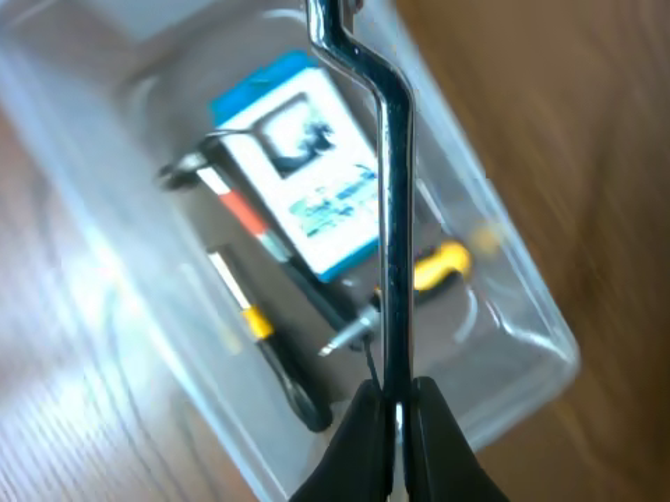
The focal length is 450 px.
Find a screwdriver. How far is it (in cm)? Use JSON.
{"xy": [307, 402], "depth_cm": 31.3}
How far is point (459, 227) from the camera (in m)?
0.338
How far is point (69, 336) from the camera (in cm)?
31.6
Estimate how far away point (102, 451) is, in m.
0.320
